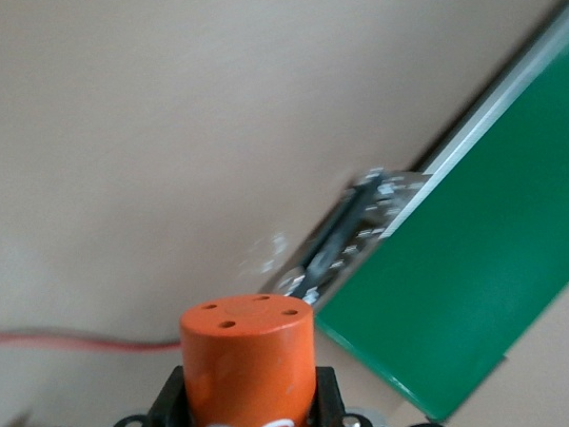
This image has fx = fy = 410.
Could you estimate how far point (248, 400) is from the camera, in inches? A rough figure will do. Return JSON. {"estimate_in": 5}
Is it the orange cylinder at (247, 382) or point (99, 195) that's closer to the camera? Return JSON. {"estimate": "orange cylinder at (247, 382)"}
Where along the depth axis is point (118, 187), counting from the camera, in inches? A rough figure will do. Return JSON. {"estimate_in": 12}
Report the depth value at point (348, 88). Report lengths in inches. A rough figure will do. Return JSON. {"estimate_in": 13}
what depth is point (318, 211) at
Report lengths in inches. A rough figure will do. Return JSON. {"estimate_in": 14}
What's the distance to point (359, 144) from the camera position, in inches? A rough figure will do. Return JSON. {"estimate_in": 13}
